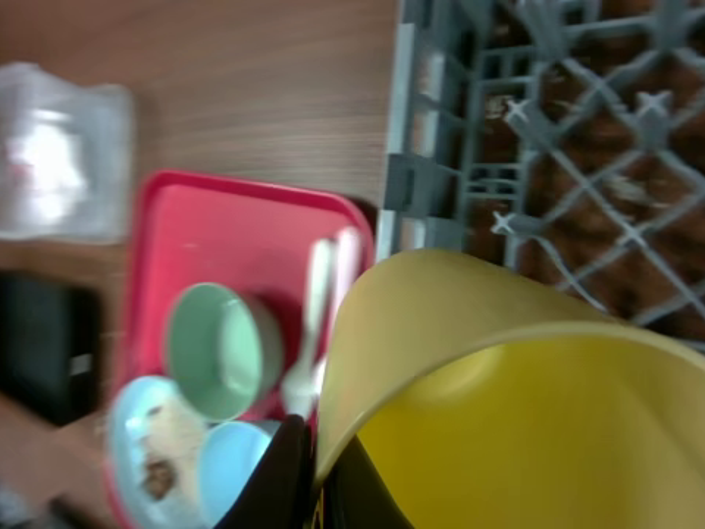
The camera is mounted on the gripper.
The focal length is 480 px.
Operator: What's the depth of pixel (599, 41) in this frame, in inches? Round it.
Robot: 11 inches
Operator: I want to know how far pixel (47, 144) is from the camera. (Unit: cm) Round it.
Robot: 55 centimeters
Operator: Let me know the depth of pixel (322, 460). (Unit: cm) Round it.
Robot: 7 centimeters
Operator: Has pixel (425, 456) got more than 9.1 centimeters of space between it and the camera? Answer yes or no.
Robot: yes
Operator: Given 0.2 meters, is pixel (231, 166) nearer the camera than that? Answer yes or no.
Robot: no
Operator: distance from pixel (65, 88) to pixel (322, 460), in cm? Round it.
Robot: 54 centimeters
